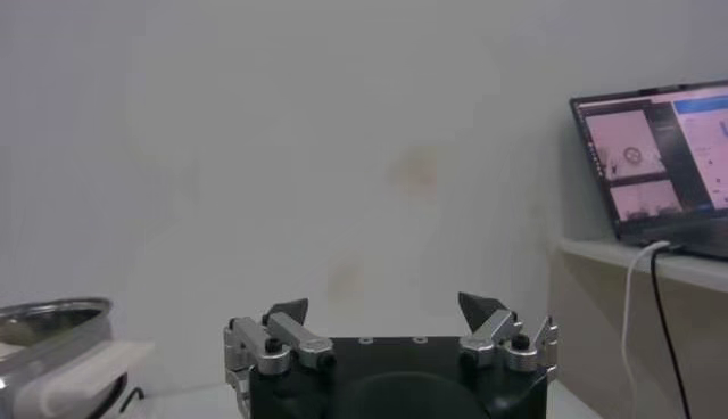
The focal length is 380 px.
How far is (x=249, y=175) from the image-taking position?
2.075 feet

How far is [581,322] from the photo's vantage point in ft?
2.326

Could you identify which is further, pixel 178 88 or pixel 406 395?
pixel 178 88

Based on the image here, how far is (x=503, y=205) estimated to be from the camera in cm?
69.0

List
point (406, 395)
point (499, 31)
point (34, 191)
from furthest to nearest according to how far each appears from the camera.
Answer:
1. point (499, 31)
2. point (34, 191)
3. point (406, 395)

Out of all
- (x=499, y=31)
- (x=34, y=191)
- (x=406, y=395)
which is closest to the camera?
(x=406, y=395)

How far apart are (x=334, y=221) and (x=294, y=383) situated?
51.8 centimetres

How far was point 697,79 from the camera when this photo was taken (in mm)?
743

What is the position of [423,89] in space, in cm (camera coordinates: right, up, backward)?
(10.1, 22.6, -66.7)

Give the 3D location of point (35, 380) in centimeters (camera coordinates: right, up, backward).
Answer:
(-21.8, -10.8, -24.4)

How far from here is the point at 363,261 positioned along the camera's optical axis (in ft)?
2.167

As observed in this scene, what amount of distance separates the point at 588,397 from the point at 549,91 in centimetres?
59.1

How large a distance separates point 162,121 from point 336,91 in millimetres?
291

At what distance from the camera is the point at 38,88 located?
0.581 metres

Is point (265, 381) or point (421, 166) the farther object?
point (421, 166)

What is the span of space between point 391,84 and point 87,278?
23.66 inches

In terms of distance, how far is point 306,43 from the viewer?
0.637 meters

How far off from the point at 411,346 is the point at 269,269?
0.513 metres

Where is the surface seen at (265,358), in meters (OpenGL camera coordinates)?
(-0.039, -0.054, -0.143)

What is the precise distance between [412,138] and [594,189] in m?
0.367

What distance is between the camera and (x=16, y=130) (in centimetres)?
58.0

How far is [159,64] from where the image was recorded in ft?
1.986

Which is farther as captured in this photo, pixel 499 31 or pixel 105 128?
pixel 499 31
